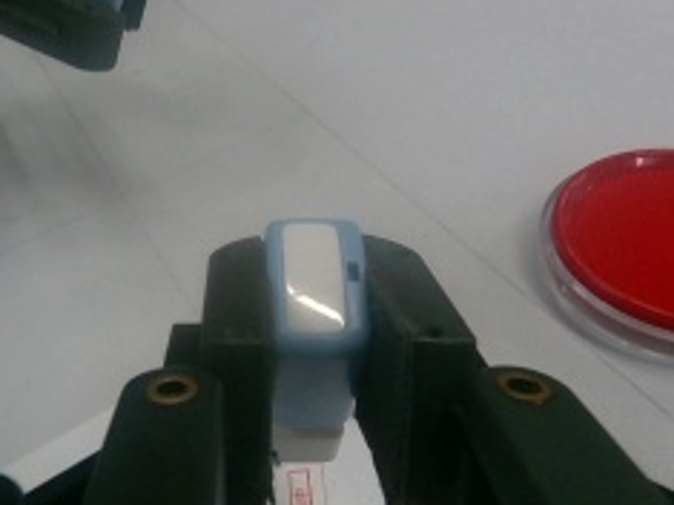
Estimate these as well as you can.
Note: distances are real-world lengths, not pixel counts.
Measured point to point, pixel (141, 44) and pixel (262, 480) are 32.7 cm apart.
Between pixel (537, 245) and pixel (141, 44), the nearer to the camera turns out to be pixel (537, 245).
From where the picture was taken, pixel (291, 351) is about 8.7 cm away.
